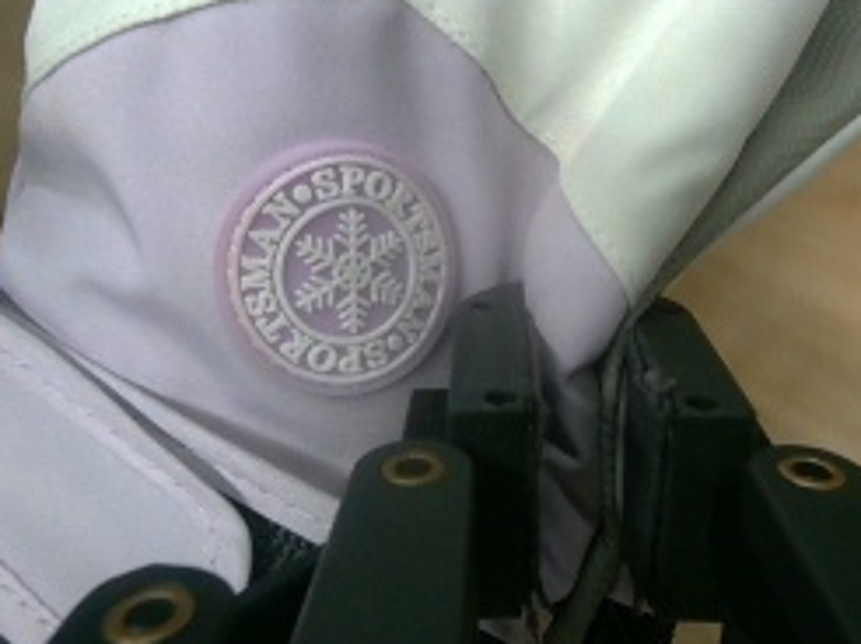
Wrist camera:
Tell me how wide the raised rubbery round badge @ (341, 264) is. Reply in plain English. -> Maybe 2.7 centimetres.
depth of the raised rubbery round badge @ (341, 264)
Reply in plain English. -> About 8.9 centimetres from the camera.
